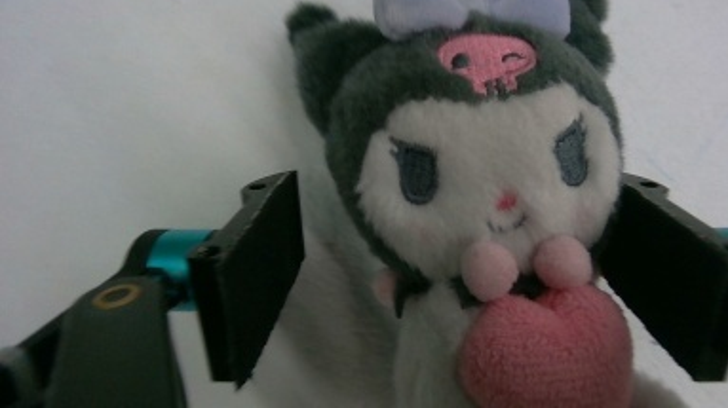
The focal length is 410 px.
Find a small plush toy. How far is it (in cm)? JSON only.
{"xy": [460, 109], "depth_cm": 7.3}
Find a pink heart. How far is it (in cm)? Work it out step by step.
Position in the image: (546, 346)
Opposite edges: (462, 346), (630, 346)
Apparent span = 630 − 462 = 168 px
True span ≈ 2.7 cm
Depth = focal length × true span ÷ apparent span = 410 × 2.7 ÷ 168 = 6.6 cm
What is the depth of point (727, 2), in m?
0.152
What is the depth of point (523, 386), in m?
0.062
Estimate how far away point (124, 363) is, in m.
0.049
